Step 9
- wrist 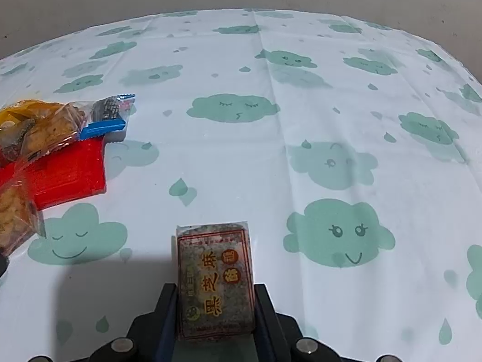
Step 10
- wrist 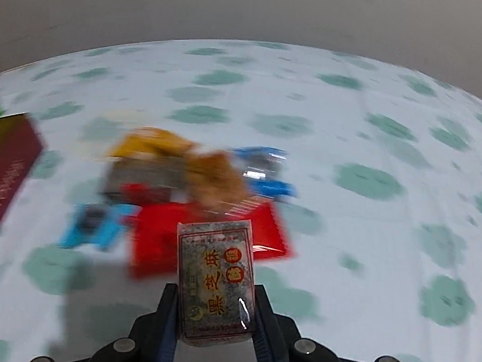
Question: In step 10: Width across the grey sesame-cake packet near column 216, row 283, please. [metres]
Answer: Around 0.030 m, I'd say.

